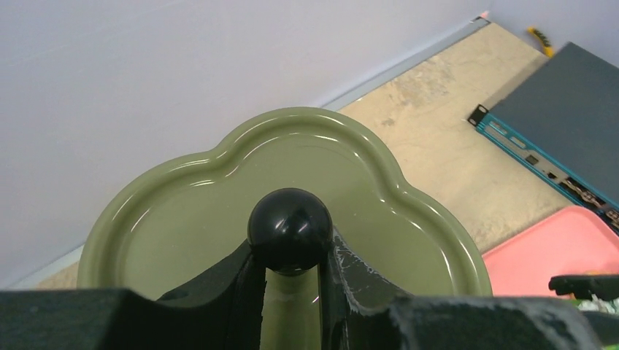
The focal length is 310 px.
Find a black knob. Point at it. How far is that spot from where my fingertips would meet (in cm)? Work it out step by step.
Where the fingertips would meet: pixel (297, 231), depth ≈ 14.8 cm
Black knob: pixel (290, 225), depth ≈ 10.2 cm
Ahead = object depth − fingertip depth = 10.2 − 14.8 = -4.6 cm
Right of the fingertips ≈ 0.0 cm
Down from the fingertips ≈ -0.9 cm
Straight-line distance = √(ahead² + right² + down²) = √((-4.6)² + 0.0² + (-0.9)²) = 4.7 cm
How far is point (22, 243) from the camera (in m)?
0.366
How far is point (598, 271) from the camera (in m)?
0.420
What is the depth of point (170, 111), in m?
0.371
